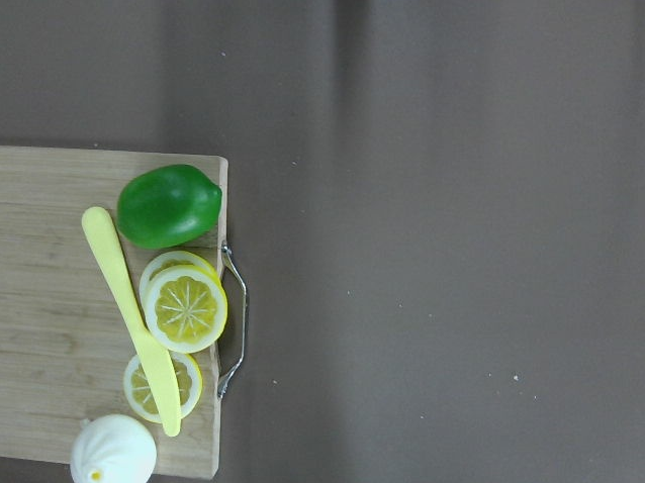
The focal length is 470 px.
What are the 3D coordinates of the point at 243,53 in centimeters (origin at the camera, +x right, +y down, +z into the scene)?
(-5.7, -13.5, 33.4)

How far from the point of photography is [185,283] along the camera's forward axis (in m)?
0.321

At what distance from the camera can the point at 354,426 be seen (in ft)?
1.158

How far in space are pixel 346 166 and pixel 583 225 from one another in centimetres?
17.2

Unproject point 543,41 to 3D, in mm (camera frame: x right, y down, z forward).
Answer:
(151, -136, 317)

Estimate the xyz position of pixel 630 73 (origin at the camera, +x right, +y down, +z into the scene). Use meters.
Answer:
(0.209, -0.114, 0.315)

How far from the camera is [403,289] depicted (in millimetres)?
341

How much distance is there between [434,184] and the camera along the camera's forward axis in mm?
332

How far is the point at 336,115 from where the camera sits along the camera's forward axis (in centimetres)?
33.3

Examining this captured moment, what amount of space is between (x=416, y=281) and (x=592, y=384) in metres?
0.147

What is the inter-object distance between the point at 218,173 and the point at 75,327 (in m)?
0.158

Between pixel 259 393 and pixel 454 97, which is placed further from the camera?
pixel 259 393

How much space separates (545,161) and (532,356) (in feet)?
0.458

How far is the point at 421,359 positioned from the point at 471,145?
15.9 centimetres

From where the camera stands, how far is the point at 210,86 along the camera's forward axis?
1.109ft

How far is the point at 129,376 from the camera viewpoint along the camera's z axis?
343 millimetres

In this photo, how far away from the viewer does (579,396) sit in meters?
0.338

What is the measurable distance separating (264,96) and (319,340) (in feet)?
0.600

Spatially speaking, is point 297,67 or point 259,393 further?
point 259,393

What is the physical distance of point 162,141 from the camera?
1.130ft

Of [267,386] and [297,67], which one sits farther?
[267,386]
